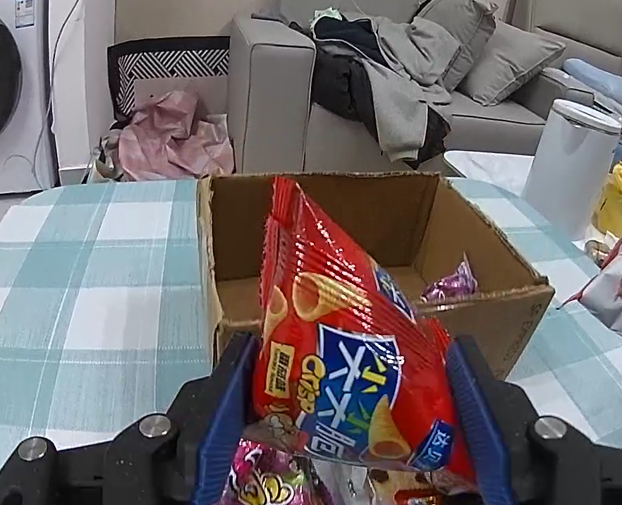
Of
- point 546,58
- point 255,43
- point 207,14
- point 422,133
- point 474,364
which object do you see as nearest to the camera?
point 474,364

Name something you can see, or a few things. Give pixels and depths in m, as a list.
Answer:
- open cardboard box (505, 302): 0.229 m
- small purple packet (453, 281): 0.305 m
- red corn-crisp bag (336, 345): 0.098 m
- teal checked cloth (82, 295): 0.343 m

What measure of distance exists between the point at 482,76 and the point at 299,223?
5.521 ft

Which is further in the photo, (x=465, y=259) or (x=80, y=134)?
(x=80, y=134)

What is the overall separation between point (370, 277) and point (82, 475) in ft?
0.263

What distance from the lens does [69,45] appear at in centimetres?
110.6

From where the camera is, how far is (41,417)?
239mm

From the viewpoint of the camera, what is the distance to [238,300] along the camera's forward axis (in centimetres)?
34.9

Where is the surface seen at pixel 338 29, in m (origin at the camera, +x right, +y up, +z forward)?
(0.084, 0.788, 1.401)

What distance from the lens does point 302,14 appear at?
156.3 cm

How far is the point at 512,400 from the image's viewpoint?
0.087 meters

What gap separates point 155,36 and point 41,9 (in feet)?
2.219

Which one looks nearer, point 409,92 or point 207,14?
point 409,92

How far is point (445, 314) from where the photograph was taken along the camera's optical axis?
0.222 meters

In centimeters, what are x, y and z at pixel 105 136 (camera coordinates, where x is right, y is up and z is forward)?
(-77.9, 42.0, 146.2)

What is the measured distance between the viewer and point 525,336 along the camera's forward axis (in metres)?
0.259

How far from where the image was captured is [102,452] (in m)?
0.076

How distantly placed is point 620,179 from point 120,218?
879mm
